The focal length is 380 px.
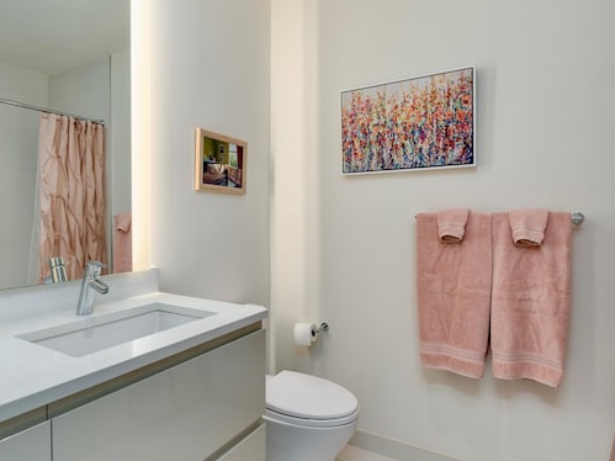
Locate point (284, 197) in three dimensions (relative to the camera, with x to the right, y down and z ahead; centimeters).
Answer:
(-14, -19, 221)

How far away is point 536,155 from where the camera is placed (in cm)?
163

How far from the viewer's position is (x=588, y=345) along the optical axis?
5.17 feet

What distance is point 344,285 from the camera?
2.06 m

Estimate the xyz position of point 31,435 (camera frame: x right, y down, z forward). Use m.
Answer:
(-0.46, 0.34, 0.61)

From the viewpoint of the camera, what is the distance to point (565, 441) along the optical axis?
5.32ft

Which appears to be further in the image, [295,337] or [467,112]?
[295,337]

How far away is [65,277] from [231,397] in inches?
26.1

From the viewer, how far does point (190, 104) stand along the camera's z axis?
63.1 inches

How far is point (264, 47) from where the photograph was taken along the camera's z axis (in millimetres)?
2104

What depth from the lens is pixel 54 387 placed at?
24.9 inches

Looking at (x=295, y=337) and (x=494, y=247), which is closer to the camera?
(x=494, y=247)

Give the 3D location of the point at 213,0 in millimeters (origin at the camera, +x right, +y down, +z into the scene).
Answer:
(-433, -1057, 1713)

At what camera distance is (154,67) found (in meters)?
1.47

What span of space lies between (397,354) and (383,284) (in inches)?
14.0

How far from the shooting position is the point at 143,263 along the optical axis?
4.81 feet

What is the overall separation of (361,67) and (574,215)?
118cm

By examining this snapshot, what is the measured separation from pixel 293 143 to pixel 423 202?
0.79 m

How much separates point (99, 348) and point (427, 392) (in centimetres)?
148
